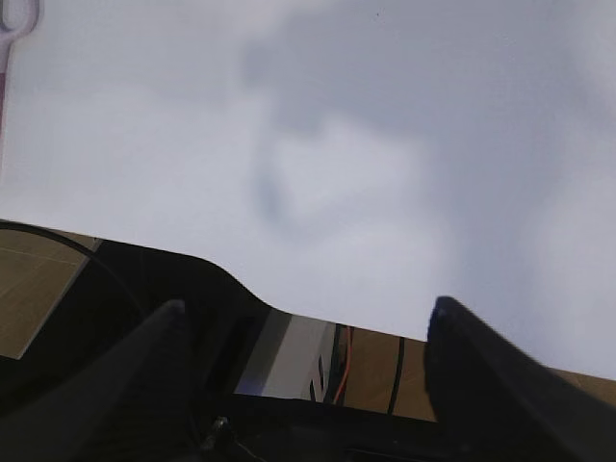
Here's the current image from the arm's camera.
How far to the left or right of where the gripper is pointing is the pink scissors at <10, 36>?
Left 157 millimetres
Going 90 millimetres along the direction the fingers point: short of the pink scissors at <10, 36> still? Write 1 for yes and 0 for no.
1
